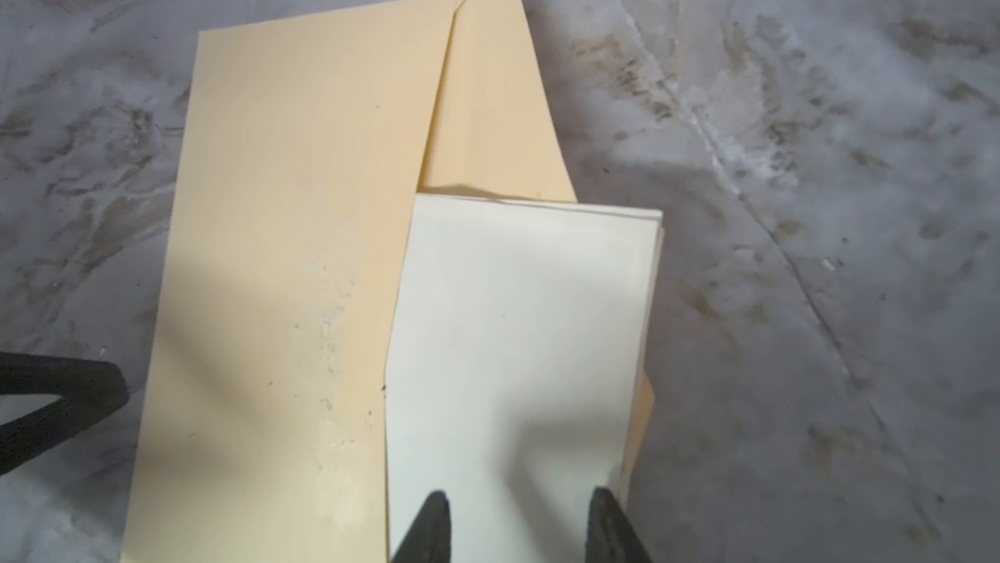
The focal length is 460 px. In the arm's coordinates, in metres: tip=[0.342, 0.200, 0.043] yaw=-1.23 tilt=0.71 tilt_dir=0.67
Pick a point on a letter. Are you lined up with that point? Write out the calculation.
Letter: at (514, 344)
Where the gripper would land if lowered vertically: (530, 495)
Offset right in the picture ~ -0.004 m
Offset up in the picture ~ 0.032 m
Picture right, in the arm's axes = (cos(yaw), sin(yaw)) = (cos(-1.23), sin(-1.23)) = (0.334, -0.942)
Picture up, in the arm's axes = (-sin(yaw), cos(yaw)) = (0.942, 0.334)
Move = offset right * picture right + offset up * picture up = -0.004 * (0.334, -0.942) + 0.032 * (0.942, 0.334) = (0.029, 0.014) m
Target = tip + move = (0.342, 0.200) + (0.029, 0.014) = (0.371, 0.214) m
Length of the move = sqrt(0.029**2 + 0.014**2) = 0.032 m
Lined up (within 0.02 m)? 0.032 >= 0.02, so no
